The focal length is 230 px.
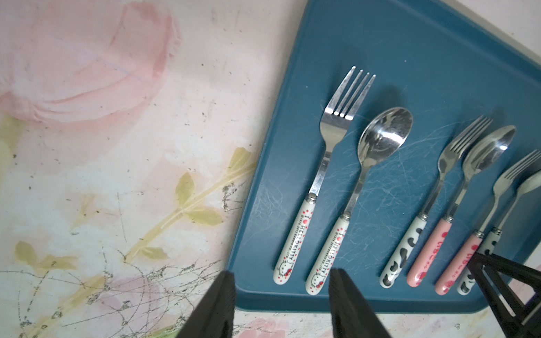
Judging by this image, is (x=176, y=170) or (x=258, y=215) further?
(x=258, y=215)

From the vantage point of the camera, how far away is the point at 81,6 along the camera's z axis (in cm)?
12.4

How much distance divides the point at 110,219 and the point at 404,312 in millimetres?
324

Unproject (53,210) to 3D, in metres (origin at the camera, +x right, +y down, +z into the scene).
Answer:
(-0.145, 0.025, 0.166)

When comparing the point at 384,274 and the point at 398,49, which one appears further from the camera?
the point at 384,274

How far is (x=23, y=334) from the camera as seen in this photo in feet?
0.665

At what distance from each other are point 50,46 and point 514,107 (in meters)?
0.350

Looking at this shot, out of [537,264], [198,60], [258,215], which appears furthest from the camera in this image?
[537,264]

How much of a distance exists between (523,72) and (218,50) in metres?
0.253

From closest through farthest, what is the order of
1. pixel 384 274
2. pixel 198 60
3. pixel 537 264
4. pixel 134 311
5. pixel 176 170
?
1. pixel 198 60
2. pixel 176 170
3. pixel 134 311
4. pixel 384 274
5. pixel 537 264

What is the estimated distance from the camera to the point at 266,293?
23.4cm

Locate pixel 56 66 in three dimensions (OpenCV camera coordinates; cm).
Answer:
(-11.9, -5.4, 13.3)

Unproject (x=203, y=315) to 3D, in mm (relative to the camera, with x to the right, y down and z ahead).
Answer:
(-20, 41, 75)

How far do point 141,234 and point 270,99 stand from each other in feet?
0.447

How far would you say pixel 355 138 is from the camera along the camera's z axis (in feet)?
0.590

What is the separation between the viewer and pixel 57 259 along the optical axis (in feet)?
0.597

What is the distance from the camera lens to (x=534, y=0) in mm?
162

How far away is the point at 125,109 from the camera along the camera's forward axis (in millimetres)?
148

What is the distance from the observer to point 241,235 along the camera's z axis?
0.200 metres

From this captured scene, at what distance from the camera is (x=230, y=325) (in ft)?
0.306

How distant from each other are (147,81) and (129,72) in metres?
0.010

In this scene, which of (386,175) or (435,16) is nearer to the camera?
(435,16)

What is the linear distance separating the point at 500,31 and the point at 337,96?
0.147 meters
